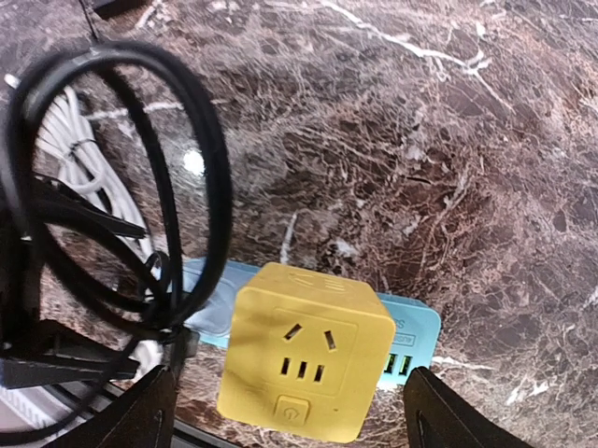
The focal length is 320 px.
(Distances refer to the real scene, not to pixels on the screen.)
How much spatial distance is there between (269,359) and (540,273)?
0.210m

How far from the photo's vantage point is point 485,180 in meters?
0.197

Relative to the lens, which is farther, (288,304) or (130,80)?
(130,80)

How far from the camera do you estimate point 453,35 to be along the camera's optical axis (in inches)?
8.04

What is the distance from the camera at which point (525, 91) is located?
19.6cm

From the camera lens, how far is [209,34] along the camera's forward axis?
0.735 ft

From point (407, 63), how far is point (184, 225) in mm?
201

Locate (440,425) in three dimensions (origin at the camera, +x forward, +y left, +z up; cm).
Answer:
(6.8, -4.0, -5.4)

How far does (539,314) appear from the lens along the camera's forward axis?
0.610ft

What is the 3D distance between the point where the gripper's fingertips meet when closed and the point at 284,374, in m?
0.018

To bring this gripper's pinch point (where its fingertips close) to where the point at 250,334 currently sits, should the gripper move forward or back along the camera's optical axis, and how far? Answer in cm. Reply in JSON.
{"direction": "forward", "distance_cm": 1.8}

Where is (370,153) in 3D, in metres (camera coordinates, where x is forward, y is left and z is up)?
(0.206, -0.053, 0.048)

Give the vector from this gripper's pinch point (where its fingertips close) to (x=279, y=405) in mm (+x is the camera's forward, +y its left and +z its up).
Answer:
(16, 4, -17)

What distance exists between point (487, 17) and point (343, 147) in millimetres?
188

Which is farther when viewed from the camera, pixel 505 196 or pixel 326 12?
pixel 326 12

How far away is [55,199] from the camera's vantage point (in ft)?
0.406

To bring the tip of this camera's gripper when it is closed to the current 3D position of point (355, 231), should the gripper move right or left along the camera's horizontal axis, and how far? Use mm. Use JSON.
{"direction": "right", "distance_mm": 42}

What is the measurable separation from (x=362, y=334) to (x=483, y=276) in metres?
0.138

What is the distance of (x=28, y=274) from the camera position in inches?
5.63

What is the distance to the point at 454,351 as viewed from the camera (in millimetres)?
192

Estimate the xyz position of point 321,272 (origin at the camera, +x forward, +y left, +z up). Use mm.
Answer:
(205, -20, -30)

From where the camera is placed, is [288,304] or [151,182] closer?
[288,304]

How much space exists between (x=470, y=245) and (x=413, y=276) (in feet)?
0.154

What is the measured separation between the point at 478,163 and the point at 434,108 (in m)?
0.050

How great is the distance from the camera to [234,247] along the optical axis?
21.2 cm
